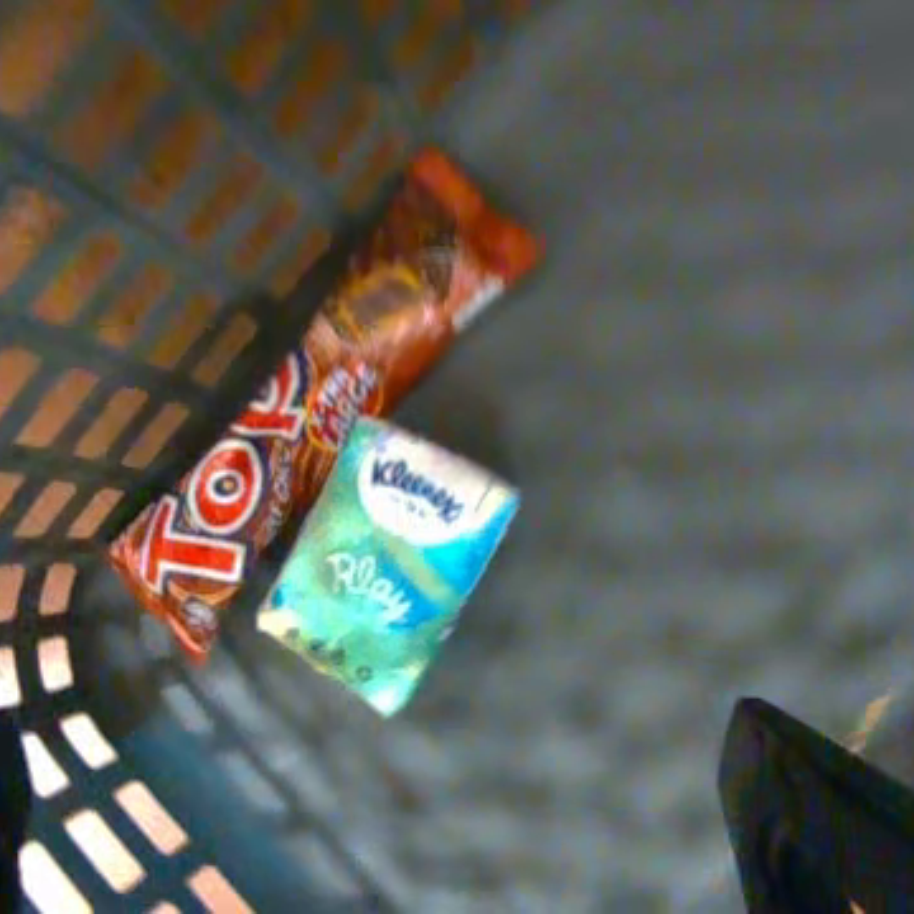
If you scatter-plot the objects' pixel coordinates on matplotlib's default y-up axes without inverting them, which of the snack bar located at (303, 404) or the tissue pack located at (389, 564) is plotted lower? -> the snack bar
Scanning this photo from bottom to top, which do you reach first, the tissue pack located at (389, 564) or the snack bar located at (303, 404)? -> the tissue pack
